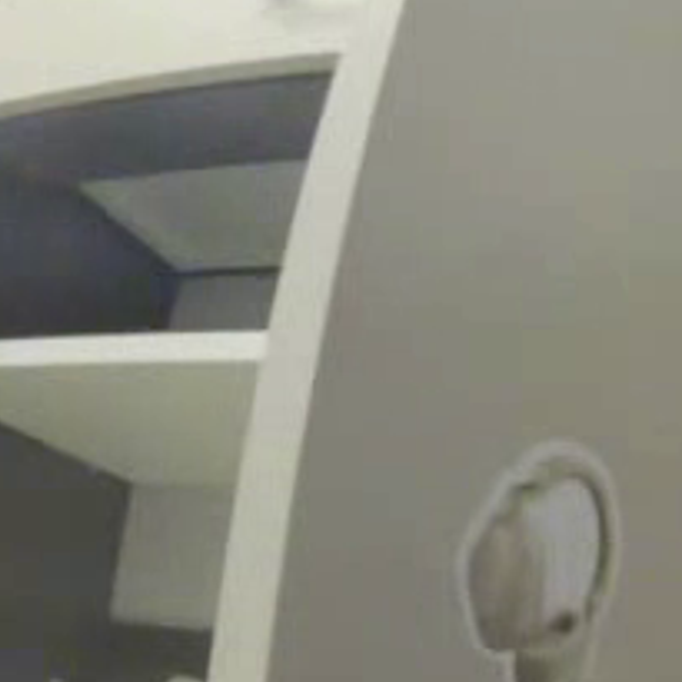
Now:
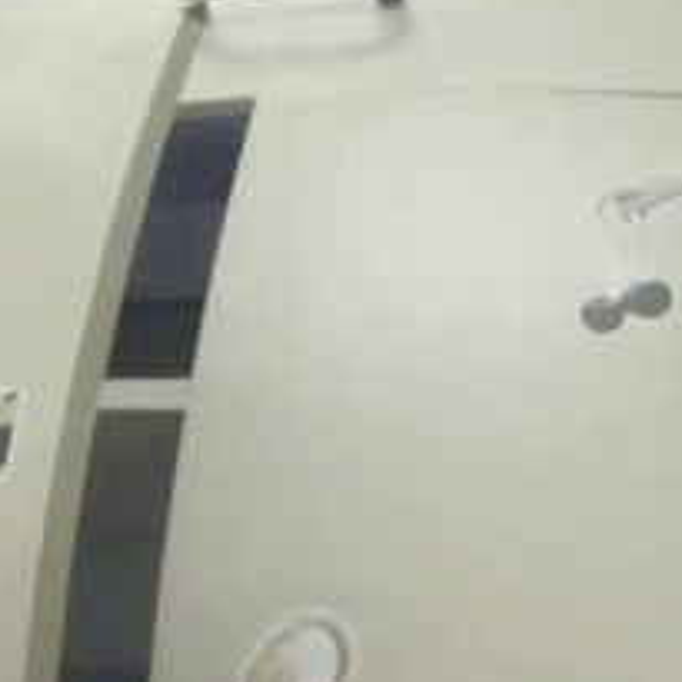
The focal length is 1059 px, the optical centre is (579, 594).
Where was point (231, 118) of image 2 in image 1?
[312, 75]
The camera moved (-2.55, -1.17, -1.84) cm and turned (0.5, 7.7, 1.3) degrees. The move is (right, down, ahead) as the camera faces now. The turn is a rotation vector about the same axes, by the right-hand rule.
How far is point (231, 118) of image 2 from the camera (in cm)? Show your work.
In image 1: (312, 75)
Lens distortion: too large to triangulate
Depth ≈ 41.1 cm
